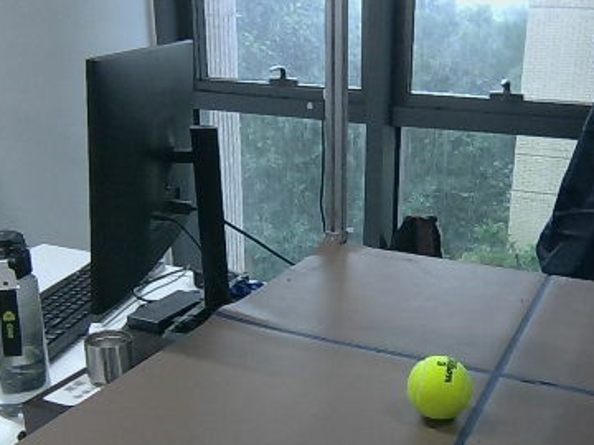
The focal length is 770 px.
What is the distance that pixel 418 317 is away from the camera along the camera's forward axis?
3.510 ft

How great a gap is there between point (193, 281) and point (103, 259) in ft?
1.585

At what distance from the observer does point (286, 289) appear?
1.181 m

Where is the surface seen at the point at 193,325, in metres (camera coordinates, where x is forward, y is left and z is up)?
(1.217, 0.162, -0.163)

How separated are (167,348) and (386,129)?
199.5 centimetres

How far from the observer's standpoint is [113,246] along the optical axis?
39.59 inches

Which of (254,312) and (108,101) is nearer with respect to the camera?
(108,101)

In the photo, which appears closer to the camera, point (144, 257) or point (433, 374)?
point (433, 374)

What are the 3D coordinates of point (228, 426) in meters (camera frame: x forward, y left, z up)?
(0.787, 0.071, -0.211)

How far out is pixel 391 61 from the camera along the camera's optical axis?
2762 millimetres

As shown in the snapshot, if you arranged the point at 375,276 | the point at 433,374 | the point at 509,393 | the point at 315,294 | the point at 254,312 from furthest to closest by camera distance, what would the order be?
the point at 375,276 > the point at 315,294 > the point at 254,312 > the point at 509,393 > the point at 433,374

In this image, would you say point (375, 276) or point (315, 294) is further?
point (375, 276)

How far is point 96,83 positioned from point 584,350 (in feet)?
2.242

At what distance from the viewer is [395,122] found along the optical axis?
2834 mm

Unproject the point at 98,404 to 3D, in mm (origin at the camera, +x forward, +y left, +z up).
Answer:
(835, 214, -197)

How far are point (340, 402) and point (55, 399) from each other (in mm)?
344

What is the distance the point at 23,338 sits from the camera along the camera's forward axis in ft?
3.221

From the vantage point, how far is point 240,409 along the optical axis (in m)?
0.821

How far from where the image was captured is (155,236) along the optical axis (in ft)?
3.880

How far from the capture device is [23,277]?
3.202 ft

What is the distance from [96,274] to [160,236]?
241 millimetres

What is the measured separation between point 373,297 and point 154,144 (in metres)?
0.392

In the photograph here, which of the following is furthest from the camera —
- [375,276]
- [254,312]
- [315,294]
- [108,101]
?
[375,276]
